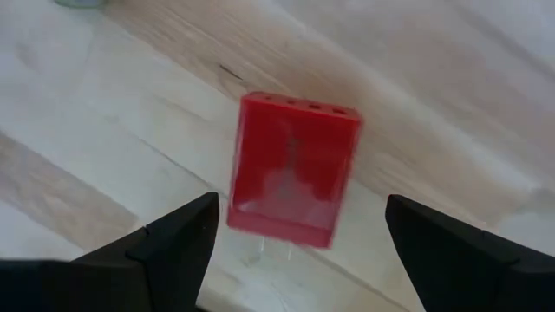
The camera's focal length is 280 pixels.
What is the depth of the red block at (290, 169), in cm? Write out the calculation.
Real size ~ 4.3 cm
Edges: (235, 159), (347, 180)
Size in pixels = sqrt((347 - 235)**2 + (180 - 159)**2) = 114 px
Distance from the camera = focal length * real size / size in pixels = 280 * 4.3 / 114 = 10.6 cm
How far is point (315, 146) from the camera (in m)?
0.102
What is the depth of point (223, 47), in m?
0.121
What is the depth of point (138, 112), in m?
0.138
